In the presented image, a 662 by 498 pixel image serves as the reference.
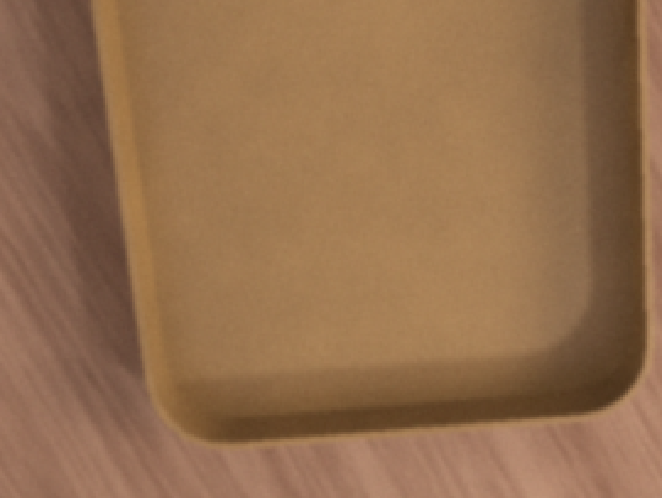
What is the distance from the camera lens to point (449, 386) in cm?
43.2

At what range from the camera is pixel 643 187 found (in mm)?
390

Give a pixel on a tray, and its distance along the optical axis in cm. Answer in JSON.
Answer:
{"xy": [376, 91], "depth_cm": 41.0}

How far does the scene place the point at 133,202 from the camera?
0.41 metres

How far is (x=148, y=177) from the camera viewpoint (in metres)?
0.42

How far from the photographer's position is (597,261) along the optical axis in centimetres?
42.0

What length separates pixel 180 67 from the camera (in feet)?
1.35

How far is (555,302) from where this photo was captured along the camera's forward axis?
1.390ft
